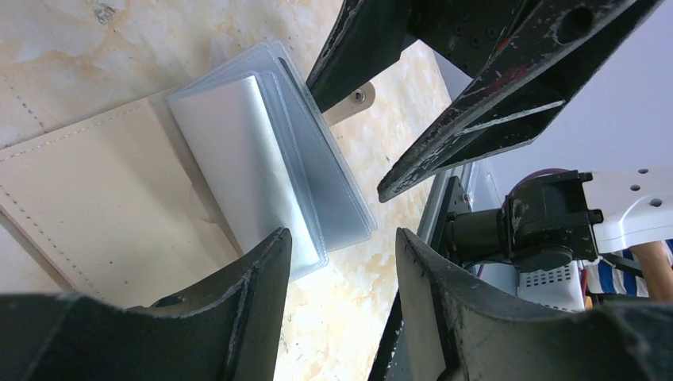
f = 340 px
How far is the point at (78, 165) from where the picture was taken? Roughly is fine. 5 inches.
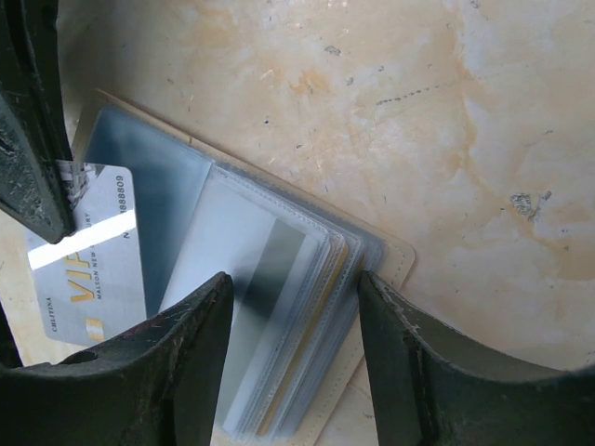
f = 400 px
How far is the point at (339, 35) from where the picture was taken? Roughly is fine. 6 inches.
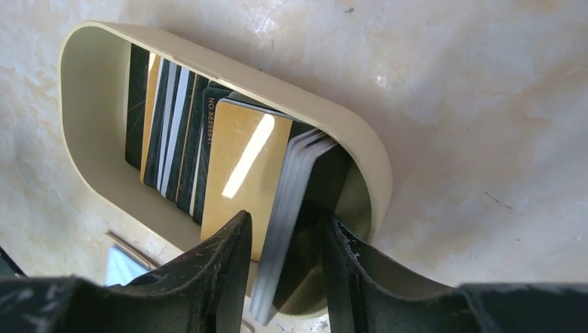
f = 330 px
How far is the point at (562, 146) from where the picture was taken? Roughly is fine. 5 inches.
